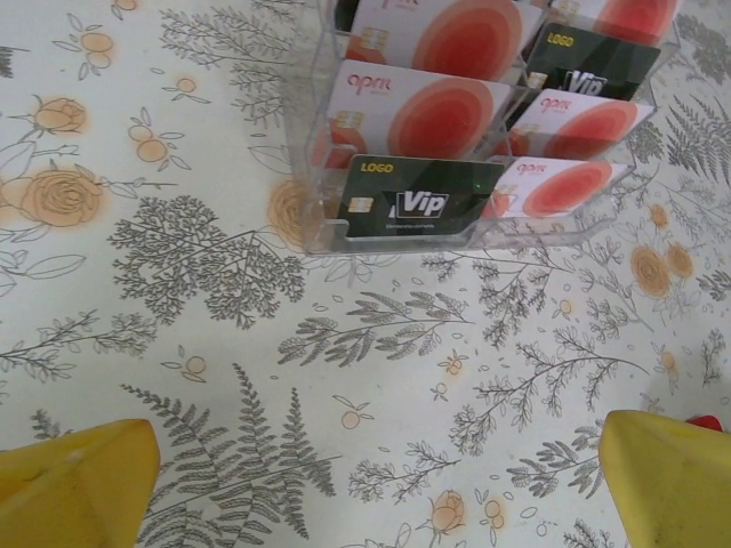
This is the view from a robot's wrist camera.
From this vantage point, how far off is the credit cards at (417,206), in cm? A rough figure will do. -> 23 cm
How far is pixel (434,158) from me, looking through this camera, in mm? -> 230 mm
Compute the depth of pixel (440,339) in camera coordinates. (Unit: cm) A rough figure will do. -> 24 cm
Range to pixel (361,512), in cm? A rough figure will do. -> 20 cm
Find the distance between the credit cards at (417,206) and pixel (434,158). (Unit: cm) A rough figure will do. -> 3 cm
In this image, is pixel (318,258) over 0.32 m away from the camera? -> nope
